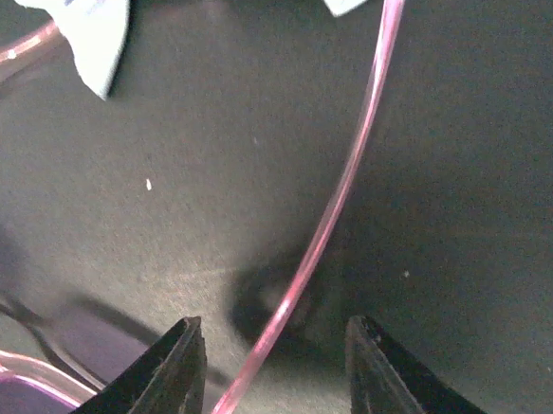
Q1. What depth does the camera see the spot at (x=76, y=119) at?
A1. Relative to the camera, the spot at (x=76, y=119) sits at a depth of 0.114 m.

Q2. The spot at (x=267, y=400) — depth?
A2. The camera depth at the spot at (x=267, y=400) is 0.110 m.

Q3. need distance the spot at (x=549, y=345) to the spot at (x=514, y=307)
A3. In the real scene, the spot at (x=549, y=345) and the spot at (x=514, y=307) are separated by 0.012 m, point to point.

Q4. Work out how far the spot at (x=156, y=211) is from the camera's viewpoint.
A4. The camera sees the spot at (x=156, y=211) at a depth of 0.111 m.

